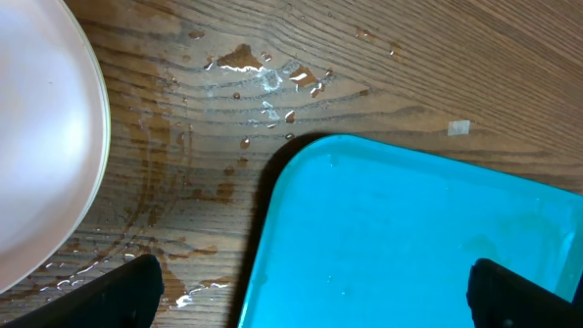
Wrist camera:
[request] How far is it from the fingertips to the white plate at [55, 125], in millimetres? A rough figure will do. Number only.
[reply] 148
